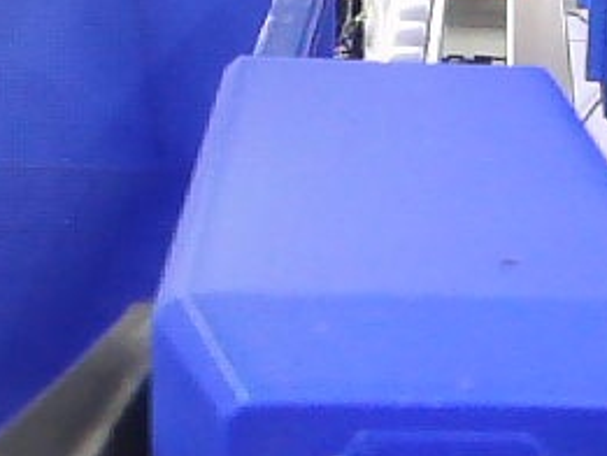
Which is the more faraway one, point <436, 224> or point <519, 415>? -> point <436, 224>
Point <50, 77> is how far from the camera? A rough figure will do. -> 624 mm
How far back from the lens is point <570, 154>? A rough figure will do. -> 119 mm
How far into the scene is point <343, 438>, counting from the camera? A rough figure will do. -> 80 mm
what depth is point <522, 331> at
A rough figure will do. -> 86 mm
